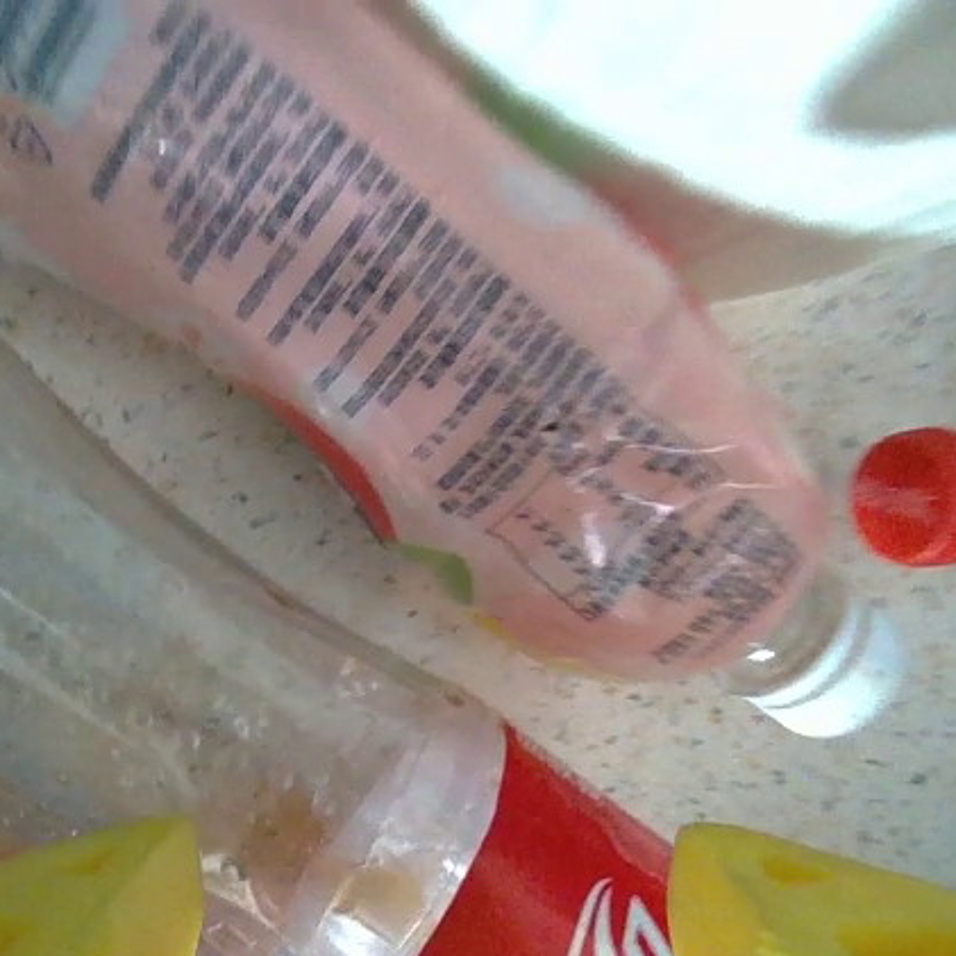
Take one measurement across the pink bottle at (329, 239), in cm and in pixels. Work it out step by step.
Actual span ≈ 5.2 cm
Opposite edges: (229, 375), (448, 80)
Span in the image = √((448 - 229)² + (375 - 80)²) = 367 px
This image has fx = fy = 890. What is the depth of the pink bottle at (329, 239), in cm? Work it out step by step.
Depth = focal length × actual span / span in the image = 890 × 5.2 / 367 = 12.6 cm
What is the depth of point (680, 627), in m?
0.14
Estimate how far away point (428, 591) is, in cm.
18.5
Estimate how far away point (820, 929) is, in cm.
6.7
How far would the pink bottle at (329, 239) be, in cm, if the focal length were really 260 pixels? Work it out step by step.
Depth = focal length × actual span / span in the image = 260 × 5.2 / 367 = 3.7 cm
